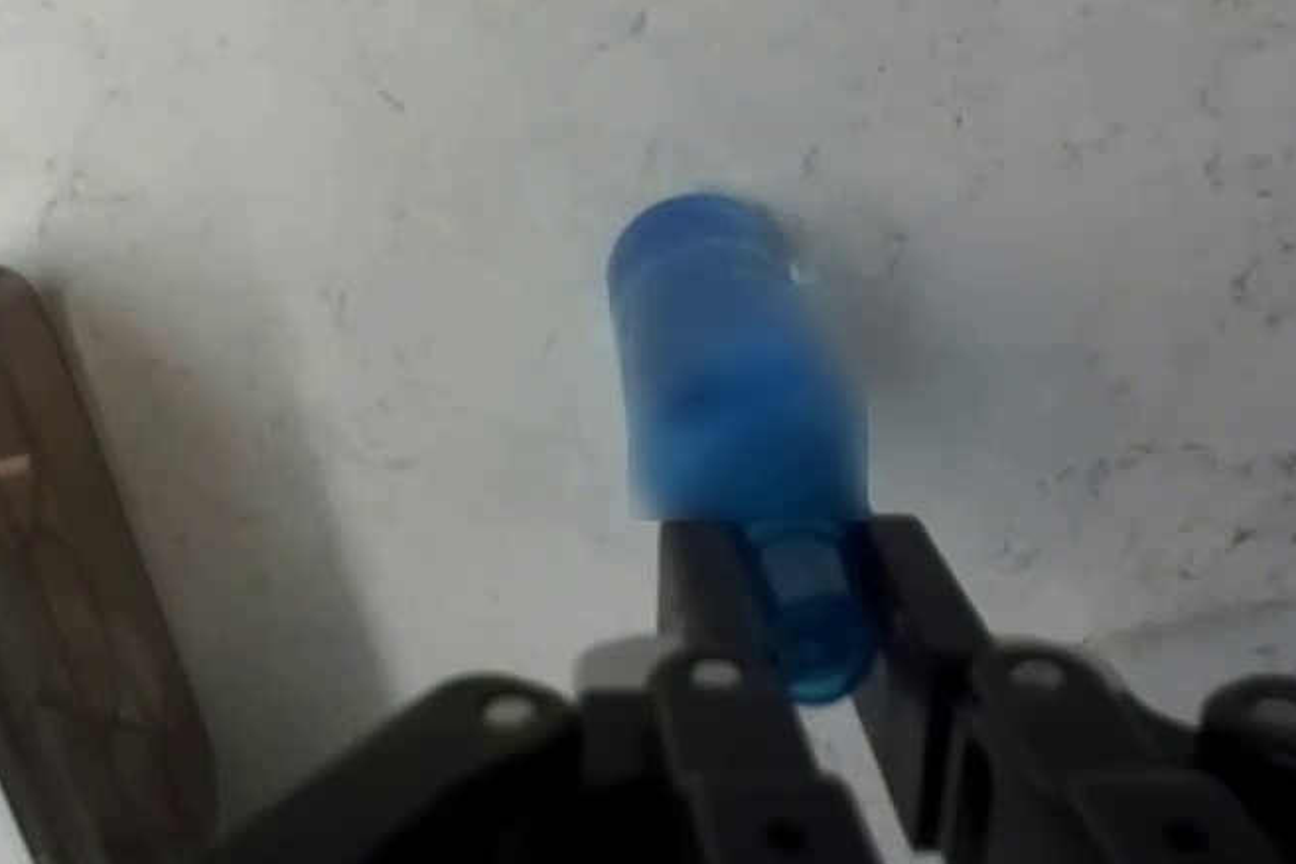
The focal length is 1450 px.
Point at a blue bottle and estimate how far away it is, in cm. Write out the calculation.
Location: (746, 417)
Edge pixels: (633, 463), (862, 435)
Span in the image = √((862 - 633)² + (463 - 435)²) = 231 px
Physical span ≈ 2.9 cm
Depth = focal length × physical span / span in the image = 1450 × 2.9 / 231 = 18.2 cm
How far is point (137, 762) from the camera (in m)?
0.263
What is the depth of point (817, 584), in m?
0.160
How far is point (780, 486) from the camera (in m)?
0.169
